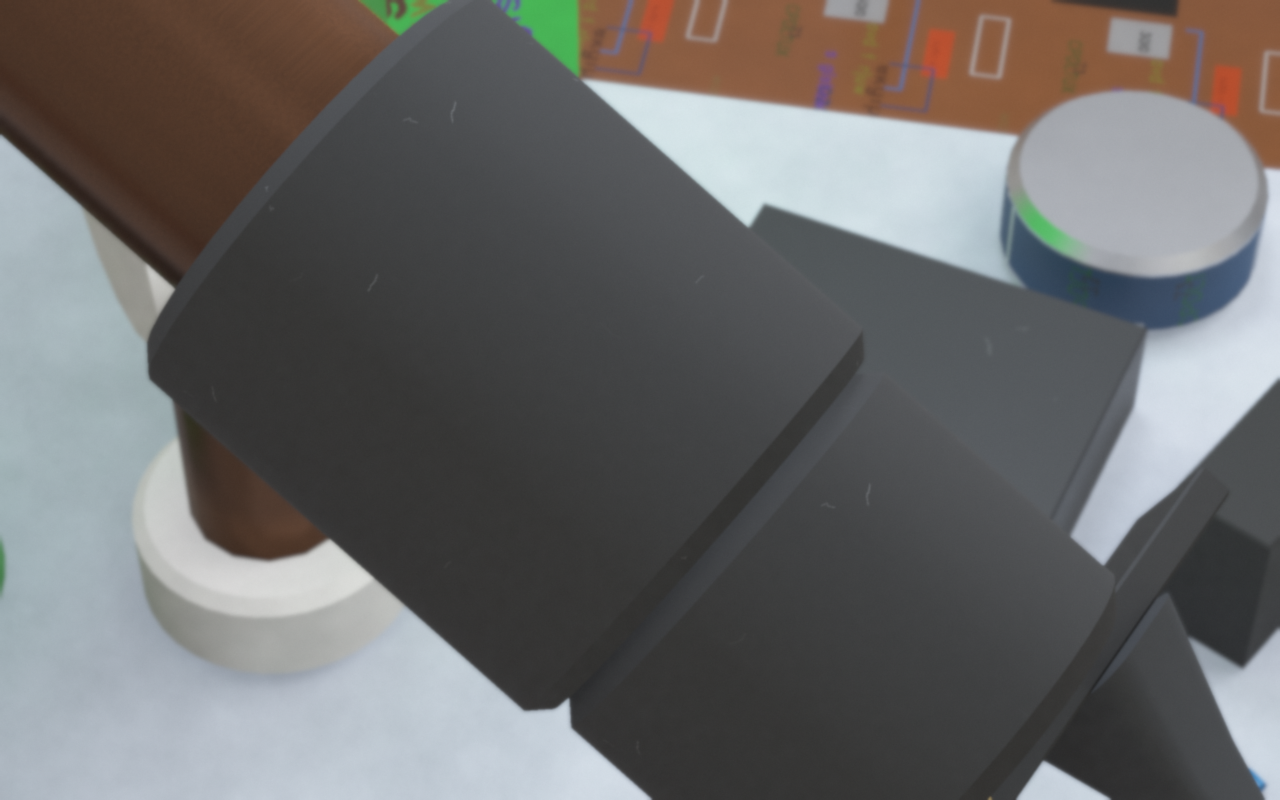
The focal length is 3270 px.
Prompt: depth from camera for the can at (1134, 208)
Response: 41.3 inches

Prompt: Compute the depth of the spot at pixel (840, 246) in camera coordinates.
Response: 40.7 inches

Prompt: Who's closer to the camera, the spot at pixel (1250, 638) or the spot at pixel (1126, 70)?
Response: the spot at pixel (1250, 638)

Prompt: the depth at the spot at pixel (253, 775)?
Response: 37.1 inches

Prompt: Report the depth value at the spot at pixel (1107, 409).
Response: 38.9 inches

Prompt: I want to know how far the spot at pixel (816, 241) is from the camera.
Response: 40.7 inches

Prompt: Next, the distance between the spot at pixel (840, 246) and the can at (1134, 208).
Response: 3.8 inches

